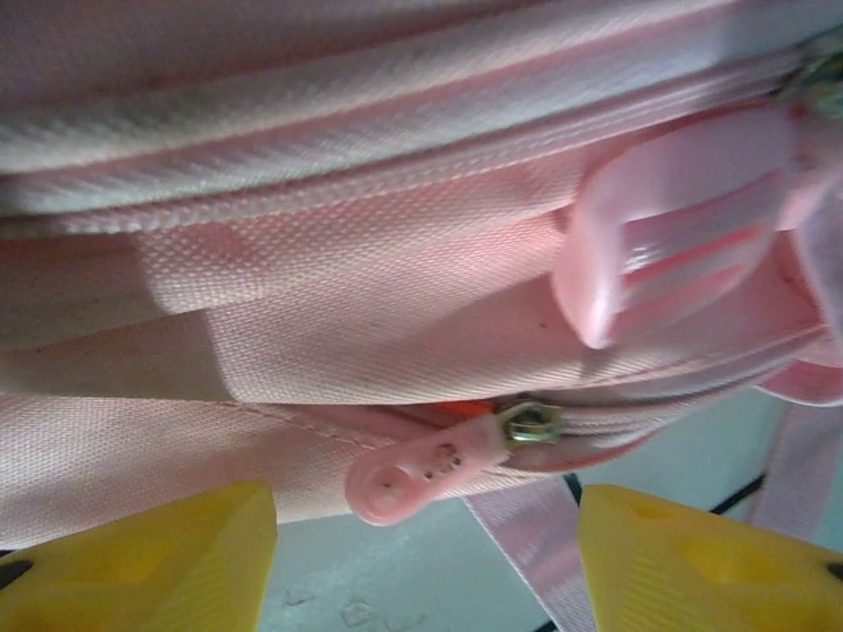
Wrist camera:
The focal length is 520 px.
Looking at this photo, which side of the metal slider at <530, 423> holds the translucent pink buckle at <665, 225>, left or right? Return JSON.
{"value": "right"}
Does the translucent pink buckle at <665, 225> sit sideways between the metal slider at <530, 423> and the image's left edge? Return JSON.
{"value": "no"}
